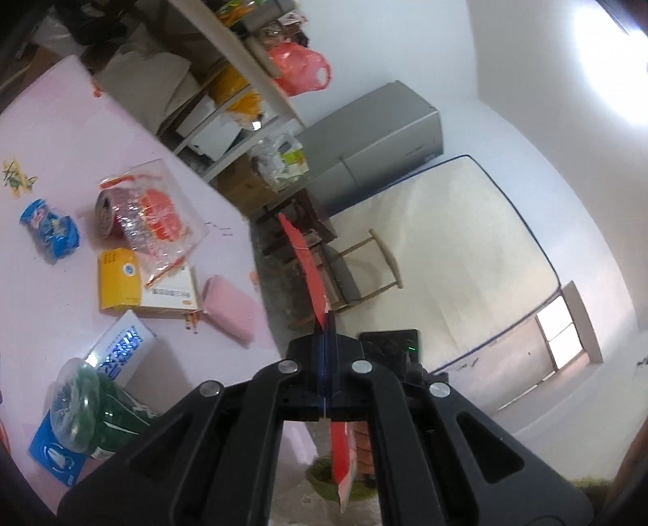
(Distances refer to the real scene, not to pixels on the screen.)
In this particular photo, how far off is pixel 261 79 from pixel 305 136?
1622 millimetres

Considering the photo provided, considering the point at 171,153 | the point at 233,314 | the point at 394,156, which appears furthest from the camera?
the point at 394,156

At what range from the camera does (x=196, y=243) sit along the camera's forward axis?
0.33 meters

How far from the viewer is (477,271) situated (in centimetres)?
156.5

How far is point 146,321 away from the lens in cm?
23.7

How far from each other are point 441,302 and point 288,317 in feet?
3.41

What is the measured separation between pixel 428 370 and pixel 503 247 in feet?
3.54

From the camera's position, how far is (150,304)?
8.91 inches

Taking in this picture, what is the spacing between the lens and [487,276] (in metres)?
1.53

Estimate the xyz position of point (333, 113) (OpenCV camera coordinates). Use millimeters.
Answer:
(74, -1304, 1996)

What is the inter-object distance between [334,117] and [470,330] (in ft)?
6.70

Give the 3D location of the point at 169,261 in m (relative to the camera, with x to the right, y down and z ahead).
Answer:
(-0.187, 0.004, 0.259)

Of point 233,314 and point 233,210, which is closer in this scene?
point 233,314

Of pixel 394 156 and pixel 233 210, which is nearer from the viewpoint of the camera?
pixel 233 210

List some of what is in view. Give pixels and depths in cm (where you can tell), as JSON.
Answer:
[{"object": "pink pouch", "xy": [231, 306], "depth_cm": 35.9}, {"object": "yellow box", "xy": [122, 279], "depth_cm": 20.2}, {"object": "wooden chair", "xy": [365, 275], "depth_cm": 182.5}, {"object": "blue-white box", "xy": [120, 348], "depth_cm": 16.2}, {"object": "red snack bag", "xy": [308, 263]}, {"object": "blue wrapper", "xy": [51, 233]}]

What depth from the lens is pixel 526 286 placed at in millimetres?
1383

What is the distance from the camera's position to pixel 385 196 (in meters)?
2.00

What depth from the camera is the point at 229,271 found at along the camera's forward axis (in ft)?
1.47
